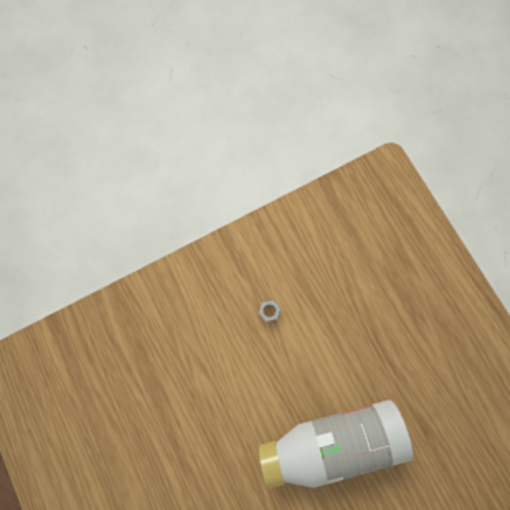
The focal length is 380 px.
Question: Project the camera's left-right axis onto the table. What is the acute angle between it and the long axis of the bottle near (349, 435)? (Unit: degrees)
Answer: 14

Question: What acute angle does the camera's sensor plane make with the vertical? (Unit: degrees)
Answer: 78

